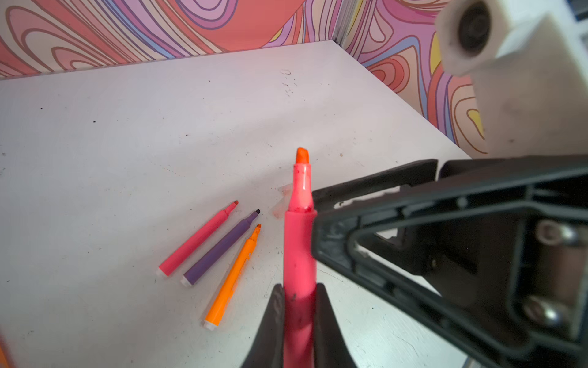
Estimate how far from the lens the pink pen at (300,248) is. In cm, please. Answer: 8.5
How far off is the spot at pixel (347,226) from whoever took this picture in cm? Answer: 7.5
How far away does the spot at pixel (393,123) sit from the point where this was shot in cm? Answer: 51.1
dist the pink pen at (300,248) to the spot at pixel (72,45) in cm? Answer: 58.1
